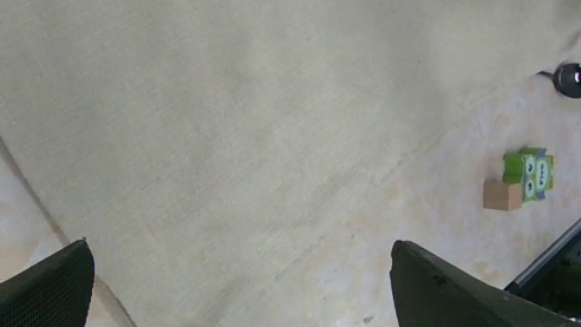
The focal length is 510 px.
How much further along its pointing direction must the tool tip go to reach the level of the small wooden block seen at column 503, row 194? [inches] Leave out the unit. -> 8.8
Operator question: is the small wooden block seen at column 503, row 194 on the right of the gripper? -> yes
